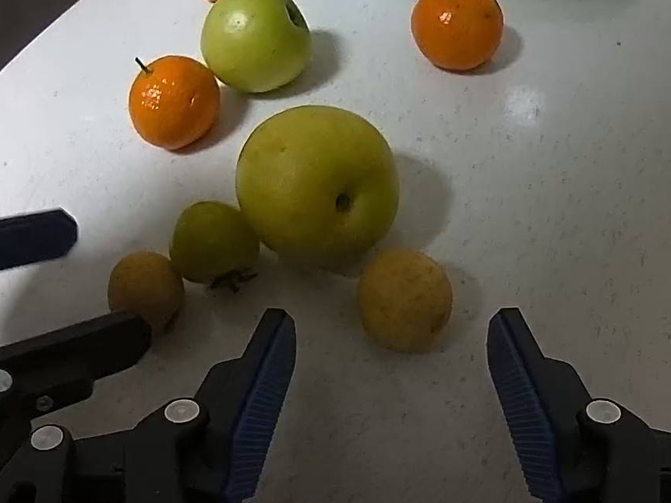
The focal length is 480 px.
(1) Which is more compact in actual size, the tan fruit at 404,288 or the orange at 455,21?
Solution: the tan fruit
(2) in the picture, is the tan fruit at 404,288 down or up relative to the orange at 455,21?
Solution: down
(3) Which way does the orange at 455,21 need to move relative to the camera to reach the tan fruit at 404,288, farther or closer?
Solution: closer
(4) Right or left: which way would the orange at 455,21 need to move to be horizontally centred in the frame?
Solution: left
